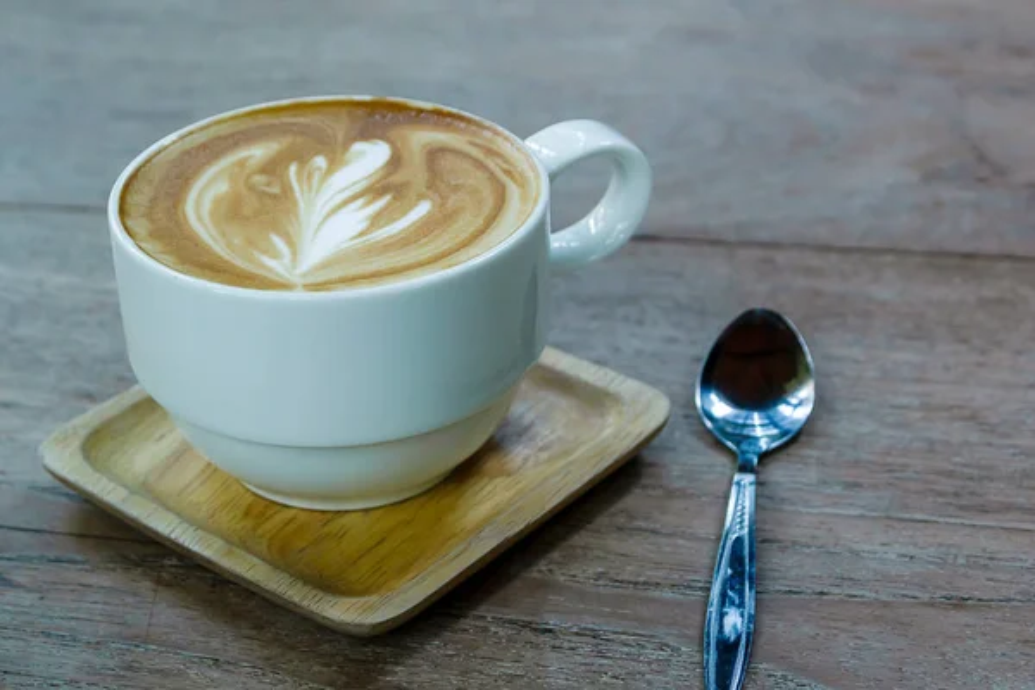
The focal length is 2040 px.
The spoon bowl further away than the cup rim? Yes
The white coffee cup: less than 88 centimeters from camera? Yes
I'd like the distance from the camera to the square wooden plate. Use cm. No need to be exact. 44 centimeters
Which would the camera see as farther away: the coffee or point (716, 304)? Point (716, 304)
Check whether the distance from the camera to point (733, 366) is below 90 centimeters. Yes
